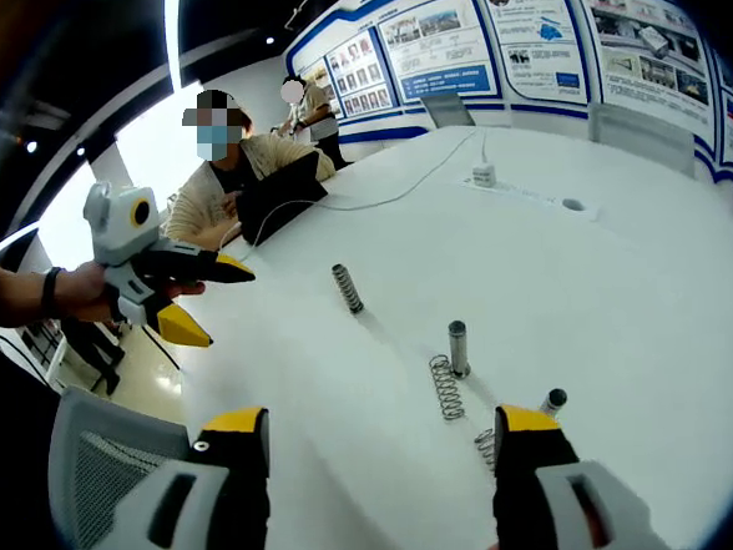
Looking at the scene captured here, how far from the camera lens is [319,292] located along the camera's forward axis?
32.5 cm

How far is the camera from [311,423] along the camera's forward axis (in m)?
0.189

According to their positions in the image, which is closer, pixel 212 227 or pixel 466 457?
pixel 466 457

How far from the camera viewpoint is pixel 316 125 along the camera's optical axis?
2006 mm

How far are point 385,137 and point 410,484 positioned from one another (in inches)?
132.42

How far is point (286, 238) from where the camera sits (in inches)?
19.71

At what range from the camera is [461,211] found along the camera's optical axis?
37.5 centimetres

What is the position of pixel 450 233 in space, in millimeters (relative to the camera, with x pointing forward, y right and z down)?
(338, 113, -56)

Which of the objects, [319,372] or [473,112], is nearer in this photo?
[319,372]

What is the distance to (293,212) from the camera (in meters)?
0.582

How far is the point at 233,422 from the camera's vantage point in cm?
11.8

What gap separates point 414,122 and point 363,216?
2.583 meters

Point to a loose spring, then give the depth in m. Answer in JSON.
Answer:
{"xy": [446, 385], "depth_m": 0.181}

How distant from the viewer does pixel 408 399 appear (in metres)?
0.183

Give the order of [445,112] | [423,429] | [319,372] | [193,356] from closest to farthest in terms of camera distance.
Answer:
[423,429] → [319,372] → [193,356] → [445,112]

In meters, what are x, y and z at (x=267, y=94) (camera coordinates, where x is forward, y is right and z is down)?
(3.398, -1.699, -3.030)

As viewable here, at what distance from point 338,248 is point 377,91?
2983 millimetres

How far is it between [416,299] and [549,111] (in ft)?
6.880
